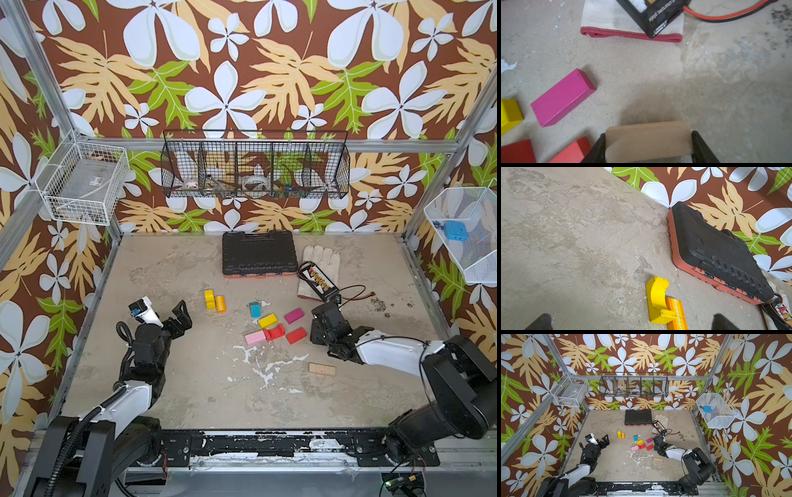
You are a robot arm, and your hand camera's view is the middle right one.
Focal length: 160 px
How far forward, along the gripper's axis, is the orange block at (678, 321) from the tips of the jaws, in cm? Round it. About 10 cm.
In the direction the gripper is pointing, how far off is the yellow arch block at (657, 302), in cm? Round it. About 12 cm.
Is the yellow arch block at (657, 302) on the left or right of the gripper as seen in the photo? Right.
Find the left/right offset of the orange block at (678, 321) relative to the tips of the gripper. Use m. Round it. Right 0.07 m.
